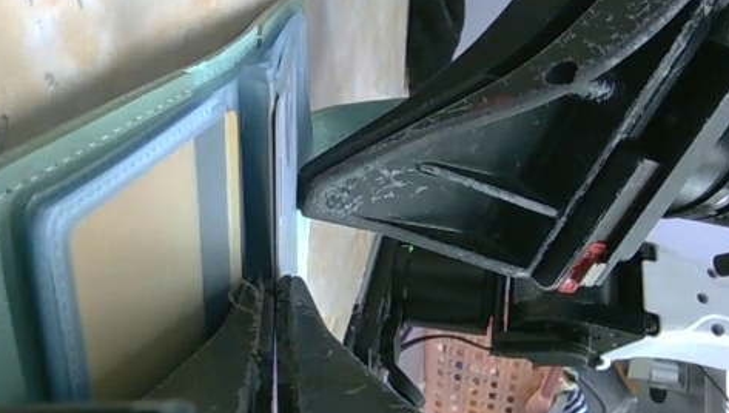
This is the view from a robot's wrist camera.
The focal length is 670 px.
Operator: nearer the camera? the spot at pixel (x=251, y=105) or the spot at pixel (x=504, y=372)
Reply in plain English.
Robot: Comparing how far the spot at pixel (x=251, y=105) and the spot at pixel (x=504, y=372) are from the camera, the nearer is the spot at pixel (x=251, y=105).
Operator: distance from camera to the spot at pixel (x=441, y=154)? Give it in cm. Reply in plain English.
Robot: The spot at pixel (x=441, y=154) is at a depth of 19.9 cm.
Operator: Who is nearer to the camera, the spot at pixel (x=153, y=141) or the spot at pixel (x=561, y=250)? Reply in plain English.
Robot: Of the spot at pixel (x=153, y=141) and the spot at pixel (x=561, y=250), the camera is closer to the spot at pixel (x=153, y=141).
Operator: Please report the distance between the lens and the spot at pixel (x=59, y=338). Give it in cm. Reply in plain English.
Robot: By my estimate, the spot at pixel (x=59, y=338) is 8.4 cm from the camera.
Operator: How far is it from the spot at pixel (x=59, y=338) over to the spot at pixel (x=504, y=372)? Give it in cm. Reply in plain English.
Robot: In the real scene, the spot at pixel (x=59, y=338) and the spot at pixel (x=504, y=372) are separated by 84.3 cm, point to point.
